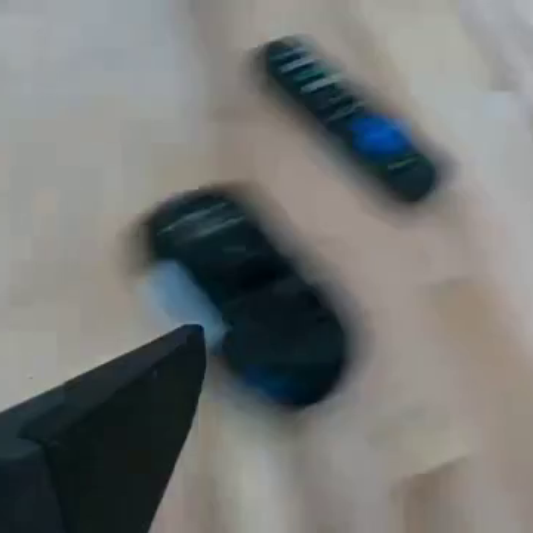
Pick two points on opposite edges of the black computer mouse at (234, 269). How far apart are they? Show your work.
Real size ≈ 10.9 cm
Endpoints: (182, 194), (323, 397)
Size in the image = sqrt((323 - 182)^2 + (397 - 194)^2) = 247 px
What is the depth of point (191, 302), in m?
0.20
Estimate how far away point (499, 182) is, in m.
0.31
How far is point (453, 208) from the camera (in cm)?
29.1
